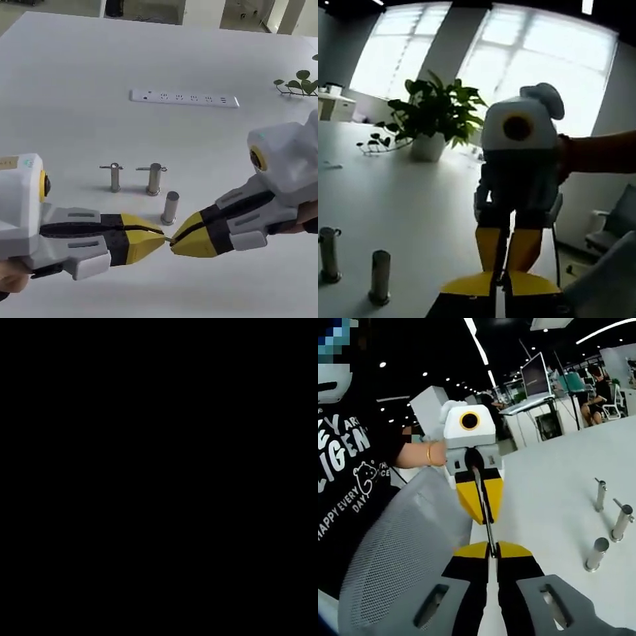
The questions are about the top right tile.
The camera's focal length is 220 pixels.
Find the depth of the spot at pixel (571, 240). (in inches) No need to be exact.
Estimated at 88 inches.

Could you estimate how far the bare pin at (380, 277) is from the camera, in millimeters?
The camera is 181 millimeters from the bare pin at (380, 277).

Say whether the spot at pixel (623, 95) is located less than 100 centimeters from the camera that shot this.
no

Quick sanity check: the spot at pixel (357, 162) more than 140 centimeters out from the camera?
no

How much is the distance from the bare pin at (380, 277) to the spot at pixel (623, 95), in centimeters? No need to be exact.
approx 272 centimeters

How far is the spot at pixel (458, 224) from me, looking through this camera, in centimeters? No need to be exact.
45 centimeters.

